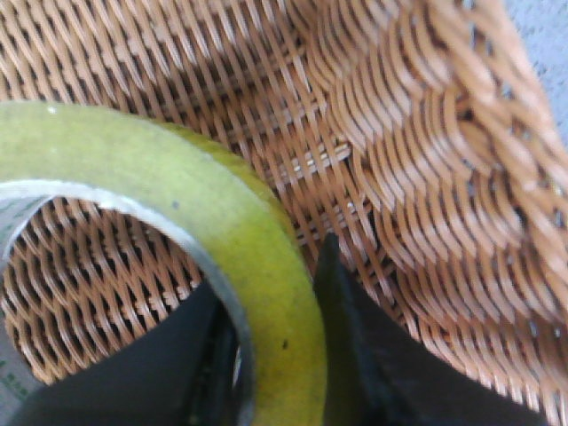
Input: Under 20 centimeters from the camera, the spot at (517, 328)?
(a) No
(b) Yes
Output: (b) Yes
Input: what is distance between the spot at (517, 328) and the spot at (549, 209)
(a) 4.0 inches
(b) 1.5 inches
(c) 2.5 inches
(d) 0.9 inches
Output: (b) 1.5 inches
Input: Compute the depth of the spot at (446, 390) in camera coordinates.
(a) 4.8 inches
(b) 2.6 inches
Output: (b) 2.6 inches
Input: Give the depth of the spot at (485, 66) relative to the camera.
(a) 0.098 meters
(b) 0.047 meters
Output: (a) 0.098 meters
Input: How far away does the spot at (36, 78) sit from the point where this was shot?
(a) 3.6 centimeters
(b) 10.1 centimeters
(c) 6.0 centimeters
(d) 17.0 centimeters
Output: (d) 17.0 centimeters
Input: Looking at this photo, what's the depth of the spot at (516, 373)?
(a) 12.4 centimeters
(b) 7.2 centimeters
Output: (a) 12.4 centimeters
